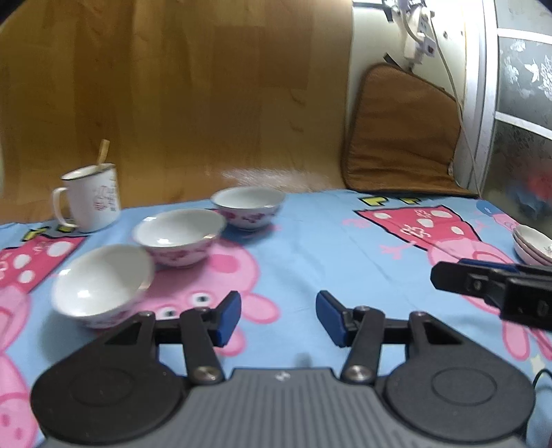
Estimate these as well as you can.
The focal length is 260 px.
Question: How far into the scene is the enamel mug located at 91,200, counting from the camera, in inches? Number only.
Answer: 11.2

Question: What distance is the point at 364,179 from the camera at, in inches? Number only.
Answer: 20.4

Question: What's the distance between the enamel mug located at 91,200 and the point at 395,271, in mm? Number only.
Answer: 394

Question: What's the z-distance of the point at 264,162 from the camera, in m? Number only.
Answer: 0.480

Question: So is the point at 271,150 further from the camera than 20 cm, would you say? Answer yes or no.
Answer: Yes

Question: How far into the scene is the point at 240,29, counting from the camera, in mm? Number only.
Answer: 335

